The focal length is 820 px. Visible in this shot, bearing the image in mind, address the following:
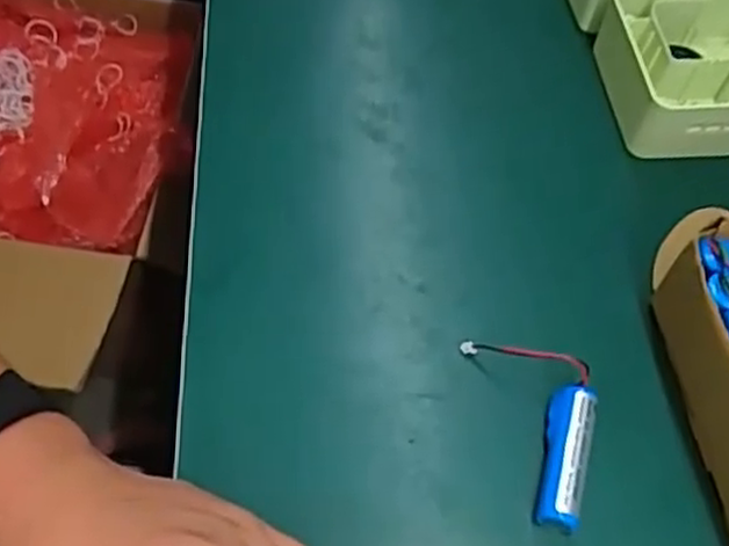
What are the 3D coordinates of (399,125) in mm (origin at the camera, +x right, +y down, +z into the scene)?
(22, -94, 516)

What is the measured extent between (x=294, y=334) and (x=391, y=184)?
109 millimetres

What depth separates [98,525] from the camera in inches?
12.93

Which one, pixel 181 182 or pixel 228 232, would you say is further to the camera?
pixel 181 182

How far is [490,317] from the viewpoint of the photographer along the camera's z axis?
443 millimetres

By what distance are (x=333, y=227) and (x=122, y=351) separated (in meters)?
0.517

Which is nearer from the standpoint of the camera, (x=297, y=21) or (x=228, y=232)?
(x=228, y=232)

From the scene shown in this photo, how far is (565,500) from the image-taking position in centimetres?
38.3

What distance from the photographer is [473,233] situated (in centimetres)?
47.3

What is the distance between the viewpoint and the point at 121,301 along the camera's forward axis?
0.906m

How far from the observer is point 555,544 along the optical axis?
0.389 meters

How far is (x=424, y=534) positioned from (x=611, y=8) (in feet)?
1.152

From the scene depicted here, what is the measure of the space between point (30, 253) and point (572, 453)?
67.0cm

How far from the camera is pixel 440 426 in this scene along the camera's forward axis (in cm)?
41.6

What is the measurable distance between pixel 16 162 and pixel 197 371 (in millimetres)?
632

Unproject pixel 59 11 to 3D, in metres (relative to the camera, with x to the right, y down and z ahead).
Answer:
(-0.407, -0.350, 1.045)

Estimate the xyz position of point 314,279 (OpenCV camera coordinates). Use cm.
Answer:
(-2.9, 0.3, 46.5)

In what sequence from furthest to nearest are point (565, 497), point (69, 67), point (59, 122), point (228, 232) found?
point (69, 67), point (59, 122), point (228, 232), point (565, 497)

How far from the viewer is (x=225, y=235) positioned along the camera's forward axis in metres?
0.490

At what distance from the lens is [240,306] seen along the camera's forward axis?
0.464 metres

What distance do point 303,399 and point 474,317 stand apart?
0.331 ft

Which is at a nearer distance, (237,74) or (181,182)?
(237,74)

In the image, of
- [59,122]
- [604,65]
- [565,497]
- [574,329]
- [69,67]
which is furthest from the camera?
[69,67]
